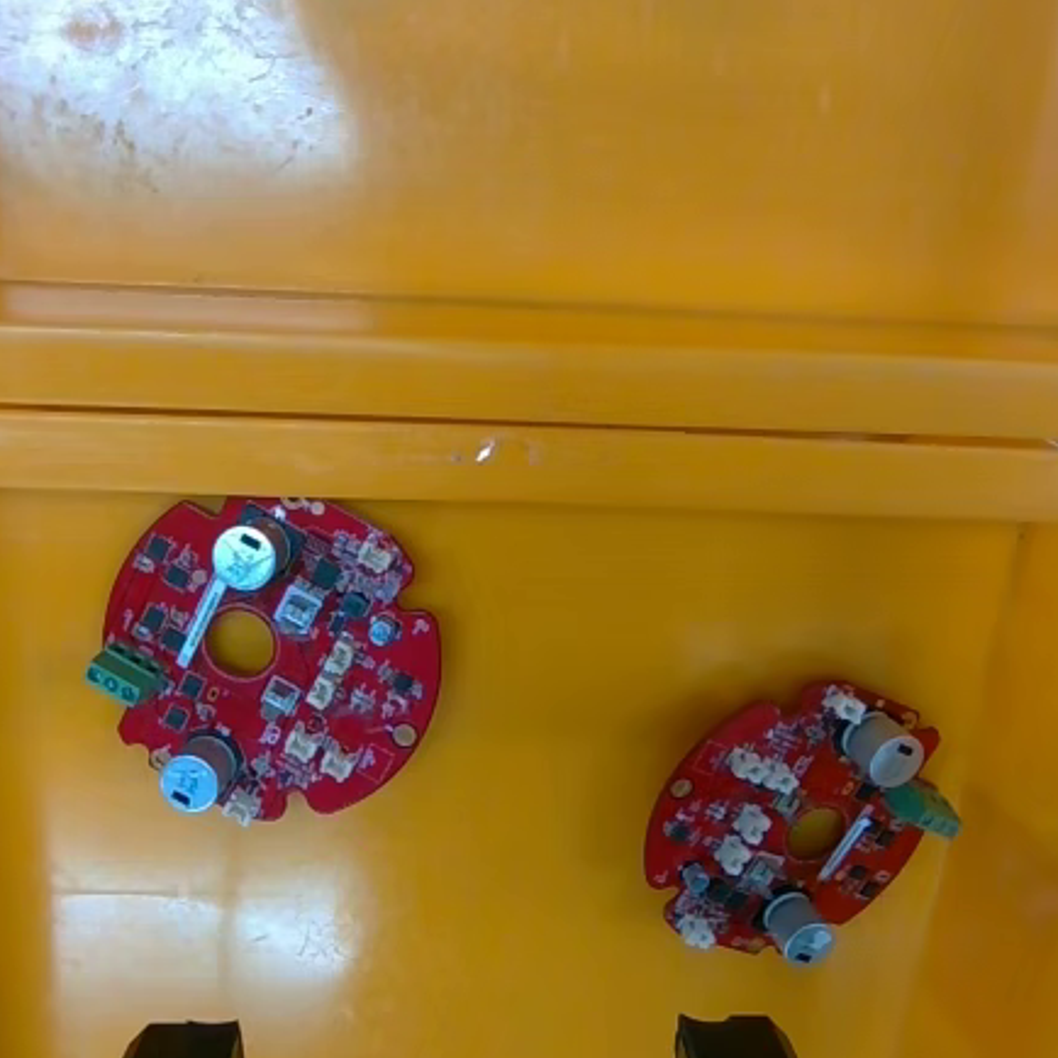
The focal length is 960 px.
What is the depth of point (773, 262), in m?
0.238
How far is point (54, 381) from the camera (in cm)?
17.7
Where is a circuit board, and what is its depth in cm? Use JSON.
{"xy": [344, 688], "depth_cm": 25.5}
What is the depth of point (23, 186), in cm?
22.5
